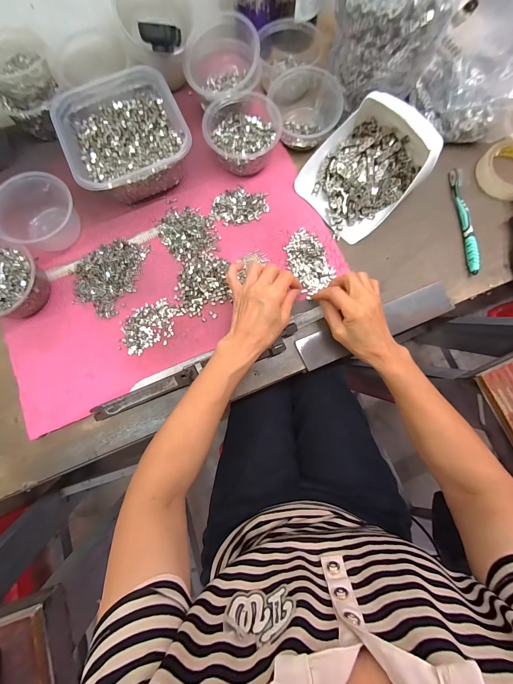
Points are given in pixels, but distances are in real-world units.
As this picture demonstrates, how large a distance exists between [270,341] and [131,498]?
23.6 centimetres

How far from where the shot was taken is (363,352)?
14.46 inches

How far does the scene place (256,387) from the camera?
1.356 feet

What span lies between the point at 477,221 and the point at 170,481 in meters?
0.610

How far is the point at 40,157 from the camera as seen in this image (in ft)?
1.640

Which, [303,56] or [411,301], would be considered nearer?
[411,301]

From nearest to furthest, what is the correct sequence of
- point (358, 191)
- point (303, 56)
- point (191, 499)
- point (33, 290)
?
point (33, 290) → point (358, 191) → point (303, 56) → point (191, 499)

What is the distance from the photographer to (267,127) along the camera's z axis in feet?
1.414

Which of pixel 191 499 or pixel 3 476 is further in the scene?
pixel 191 499

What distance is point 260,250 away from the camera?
0.442 m

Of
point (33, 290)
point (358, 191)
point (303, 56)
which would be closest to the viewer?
point (33, 290)

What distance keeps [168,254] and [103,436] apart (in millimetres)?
289

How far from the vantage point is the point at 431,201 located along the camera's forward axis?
0.462 m

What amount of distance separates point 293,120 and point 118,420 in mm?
573

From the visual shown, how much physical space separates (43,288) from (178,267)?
19.5 cm

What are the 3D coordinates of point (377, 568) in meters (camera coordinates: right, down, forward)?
(0.117, 0.218, 0.266)

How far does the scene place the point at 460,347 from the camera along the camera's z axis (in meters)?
0.836

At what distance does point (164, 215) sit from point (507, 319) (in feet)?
2.636

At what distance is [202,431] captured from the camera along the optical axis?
0.328 m

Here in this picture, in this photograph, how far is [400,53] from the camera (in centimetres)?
36.8

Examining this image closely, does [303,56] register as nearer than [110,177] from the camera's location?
No

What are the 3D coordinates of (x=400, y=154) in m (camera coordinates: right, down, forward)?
(0.232, -0.301, 0.445)

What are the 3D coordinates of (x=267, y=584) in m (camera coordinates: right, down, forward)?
(0.010, 0.229, 0.262)
